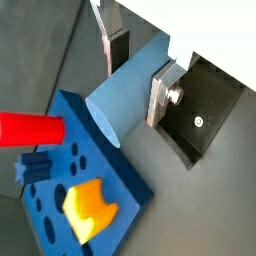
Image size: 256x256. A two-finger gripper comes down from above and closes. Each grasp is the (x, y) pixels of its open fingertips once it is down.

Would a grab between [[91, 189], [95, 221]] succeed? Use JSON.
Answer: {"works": false, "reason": "too_narrow"}

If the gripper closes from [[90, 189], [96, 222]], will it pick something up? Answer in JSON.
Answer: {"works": false, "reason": "too_narrow"}

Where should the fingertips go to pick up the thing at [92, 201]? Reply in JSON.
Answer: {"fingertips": [[88, 171], [99, 241]]}

